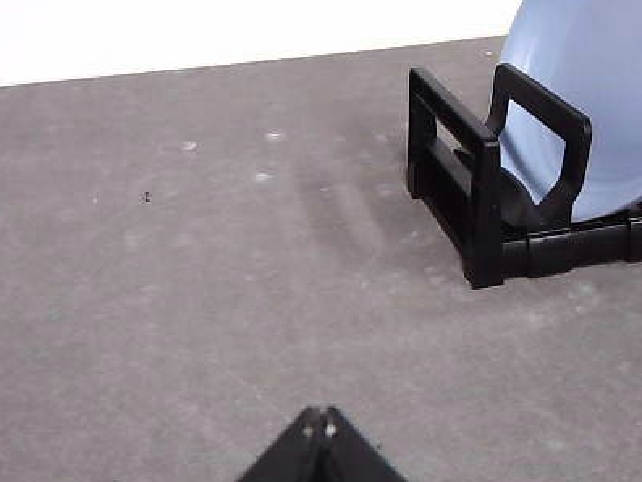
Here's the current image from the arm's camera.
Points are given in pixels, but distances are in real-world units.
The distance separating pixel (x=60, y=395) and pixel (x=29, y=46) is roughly 470mm.
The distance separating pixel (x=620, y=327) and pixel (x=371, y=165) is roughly 217mm.
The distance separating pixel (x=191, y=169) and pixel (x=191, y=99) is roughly 145mm.
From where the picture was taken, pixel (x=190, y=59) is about 712mm away.
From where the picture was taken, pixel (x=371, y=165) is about 501mm away.
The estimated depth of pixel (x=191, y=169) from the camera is 510mm.
